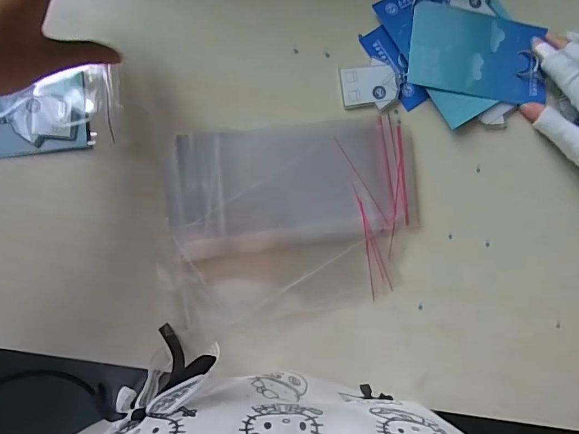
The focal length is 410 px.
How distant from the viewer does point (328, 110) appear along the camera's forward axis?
1.213 feet

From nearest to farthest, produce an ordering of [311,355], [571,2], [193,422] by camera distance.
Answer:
[193,422] → [311,355] → [571,2]

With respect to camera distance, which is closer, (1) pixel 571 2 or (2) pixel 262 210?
(2) pixel 262 210

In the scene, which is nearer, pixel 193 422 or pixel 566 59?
pixel 193 422

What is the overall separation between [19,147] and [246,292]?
23.3cm

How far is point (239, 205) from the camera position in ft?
1.166

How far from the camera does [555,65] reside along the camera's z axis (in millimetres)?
361

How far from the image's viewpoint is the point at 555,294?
0.377m

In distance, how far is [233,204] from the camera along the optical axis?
0.354 m

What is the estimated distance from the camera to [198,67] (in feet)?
1.230

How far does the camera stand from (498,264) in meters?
0.375

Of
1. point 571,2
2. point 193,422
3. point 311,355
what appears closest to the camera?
point 193,422

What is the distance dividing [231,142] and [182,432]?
22.5 centimetres

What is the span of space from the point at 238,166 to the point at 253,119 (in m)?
0.044

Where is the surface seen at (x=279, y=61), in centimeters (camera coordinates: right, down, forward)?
(-1.0, -14.2, 37.4)

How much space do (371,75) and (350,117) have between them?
0.149 feet

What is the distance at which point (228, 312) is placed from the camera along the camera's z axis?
1.139 ft

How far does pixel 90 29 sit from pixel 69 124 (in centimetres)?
9.5

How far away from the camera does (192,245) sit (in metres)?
0.343

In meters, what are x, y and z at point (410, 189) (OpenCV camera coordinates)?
(0.107, -0.025, 0.365)

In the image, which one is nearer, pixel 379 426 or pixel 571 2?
pixel 379 426

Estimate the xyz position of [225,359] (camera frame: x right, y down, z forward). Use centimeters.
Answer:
(-5.3, 11.9, 34.1)

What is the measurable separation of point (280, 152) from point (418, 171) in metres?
0.126
